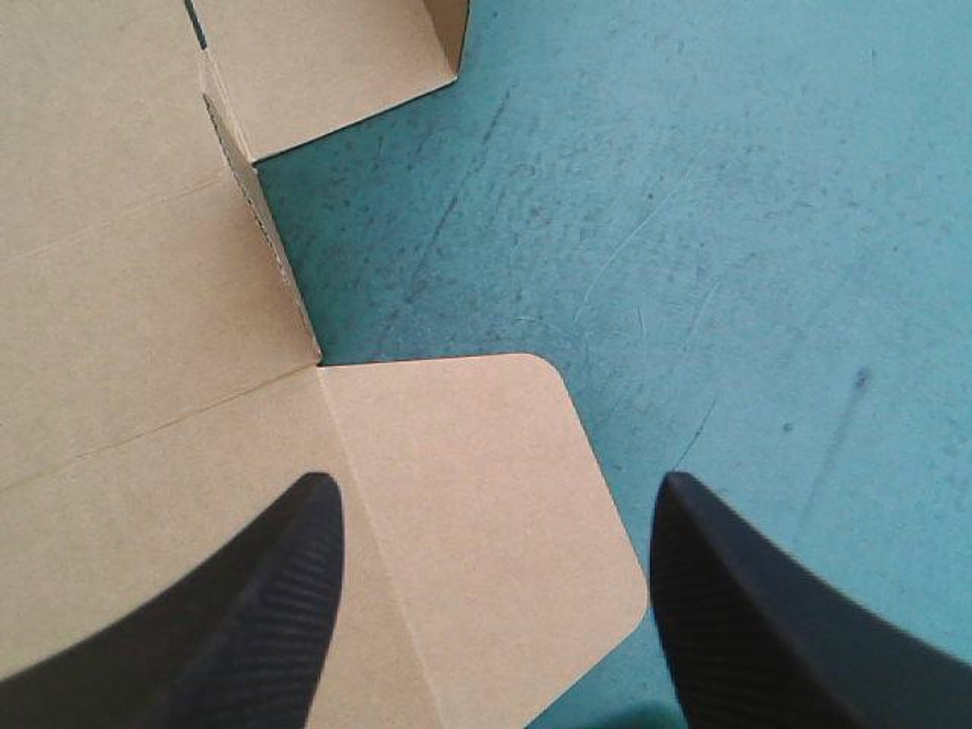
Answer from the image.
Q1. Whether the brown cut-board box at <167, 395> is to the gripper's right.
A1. no

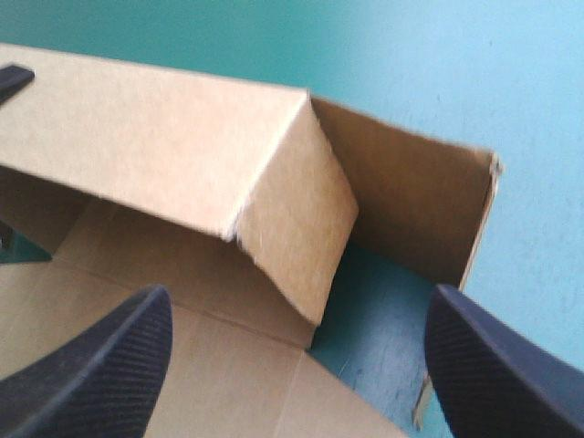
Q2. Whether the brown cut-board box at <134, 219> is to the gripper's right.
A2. no

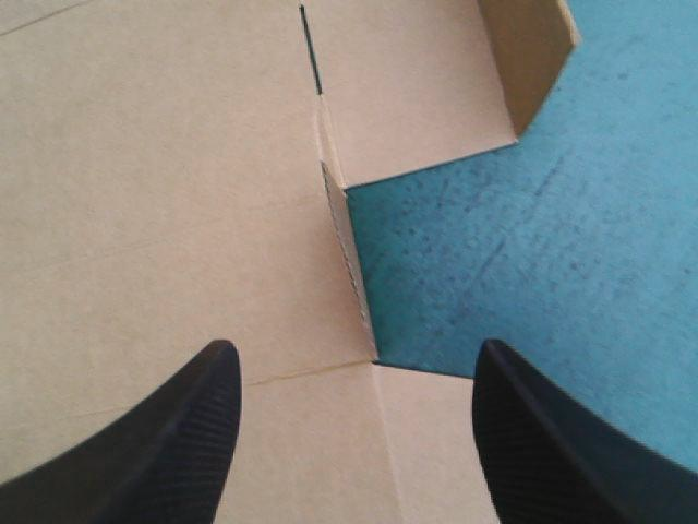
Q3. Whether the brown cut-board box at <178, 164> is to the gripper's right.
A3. no

